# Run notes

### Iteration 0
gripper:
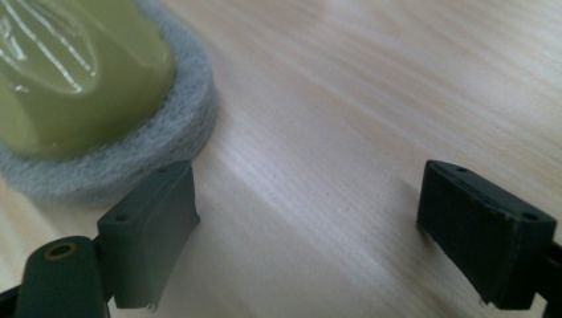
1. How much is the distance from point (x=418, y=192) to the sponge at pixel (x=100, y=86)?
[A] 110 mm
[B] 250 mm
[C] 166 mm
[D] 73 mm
A
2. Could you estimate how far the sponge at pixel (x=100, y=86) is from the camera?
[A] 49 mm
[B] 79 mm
B
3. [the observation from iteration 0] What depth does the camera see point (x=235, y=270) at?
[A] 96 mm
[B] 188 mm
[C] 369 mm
A

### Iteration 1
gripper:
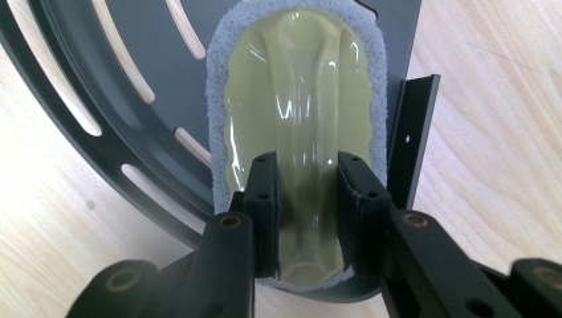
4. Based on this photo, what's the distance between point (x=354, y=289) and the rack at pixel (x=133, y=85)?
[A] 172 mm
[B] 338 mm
A
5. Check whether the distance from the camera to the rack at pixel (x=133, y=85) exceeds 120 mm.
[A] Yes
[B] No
A
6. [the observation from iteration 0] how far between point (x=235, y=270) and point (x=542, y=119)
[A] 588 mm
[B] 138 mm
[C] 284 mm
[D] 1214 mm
B
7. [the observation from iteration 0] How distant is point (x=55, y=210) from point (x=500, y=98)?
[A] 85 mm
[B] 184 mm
B
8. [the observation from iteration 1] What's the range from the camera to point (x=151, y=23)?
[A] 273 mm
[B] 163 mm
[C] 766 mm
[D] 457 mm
B
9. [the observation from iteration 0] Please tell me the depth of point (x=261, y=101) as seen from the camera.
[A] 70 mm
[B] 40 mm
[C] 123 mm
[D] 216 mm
C
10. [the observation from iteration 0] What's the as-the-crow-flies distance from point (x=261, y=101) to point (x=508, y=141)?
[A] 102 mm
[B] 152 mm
A
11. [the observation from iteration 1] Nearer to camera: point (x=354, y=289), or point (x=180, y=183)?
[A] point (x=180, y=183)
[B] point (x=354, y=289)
B
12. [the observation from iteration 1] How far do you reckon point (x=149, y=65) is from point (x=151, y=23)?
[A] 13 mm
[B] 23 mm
B
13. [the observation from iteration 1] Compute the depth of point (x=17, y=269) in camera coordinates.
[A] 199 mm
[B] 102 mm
A
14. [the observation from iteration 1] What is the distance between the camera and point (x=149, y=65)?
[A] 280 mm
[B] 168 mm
B
